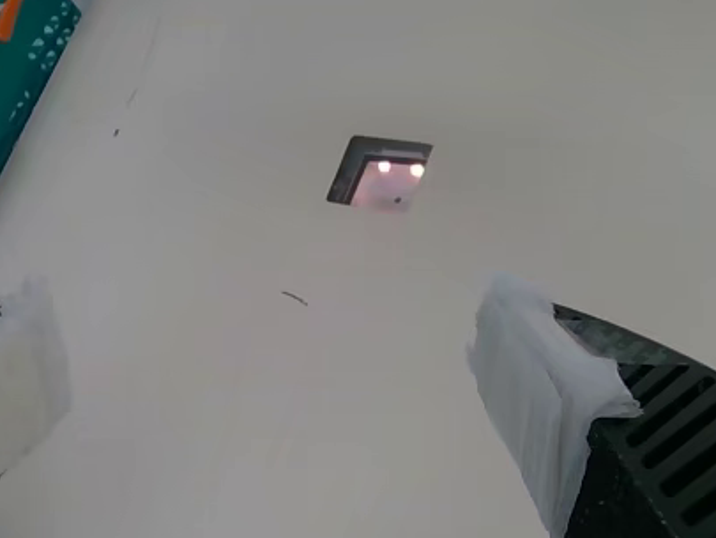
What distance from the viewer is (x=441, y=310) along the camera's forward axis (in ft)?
1.32

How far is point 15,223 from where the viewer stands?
0.60 meters

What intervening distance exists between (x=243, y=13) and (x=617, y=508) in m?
0.56

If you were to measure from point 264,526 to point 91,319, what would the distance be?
0.734 ft

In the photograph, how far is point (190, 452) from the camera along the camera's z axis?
43.6cm

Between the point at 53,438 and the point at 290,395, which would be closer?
the point at 290,395

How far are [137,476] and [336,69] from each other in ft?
1.03

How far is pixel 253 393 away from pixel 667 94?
0.29 m

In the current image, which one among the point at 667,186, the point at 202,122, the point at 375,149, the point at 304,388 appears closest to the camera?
the point at 667,186

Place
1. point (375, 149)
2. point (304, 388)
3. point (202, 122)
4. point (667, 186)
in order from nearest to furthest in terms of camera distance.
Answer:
point (667, 186) → point (304, 388) → point (375, 149) → point (202, 122)

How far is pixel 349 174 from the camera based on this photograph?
1.535 ft

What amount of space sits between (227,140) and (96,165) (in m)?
0.14

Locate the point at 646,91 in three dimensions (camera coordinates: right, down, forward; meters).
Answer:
(0.160, -0.098, 0.406)

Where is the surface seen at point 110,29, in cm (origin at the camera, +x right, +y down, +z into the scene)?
(-23.0, -22.2, 64.6)

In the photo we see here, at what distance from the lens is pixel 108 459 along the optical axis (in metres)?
0.46

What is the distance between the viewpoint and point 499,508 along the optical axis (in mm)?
348

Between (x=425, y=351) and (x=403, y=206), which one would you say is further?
(x=403, y=206)

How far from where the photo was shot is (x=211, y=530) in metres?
0.41

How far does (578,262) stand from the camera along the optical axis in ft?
1.25

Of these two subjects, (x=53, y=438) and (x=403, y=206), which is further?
(x=53, y=438)

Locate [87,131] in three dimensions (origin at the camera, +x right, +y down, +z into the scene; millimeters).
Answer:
(-238, -120, 605)

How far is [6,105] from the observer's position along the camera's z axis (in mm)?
638
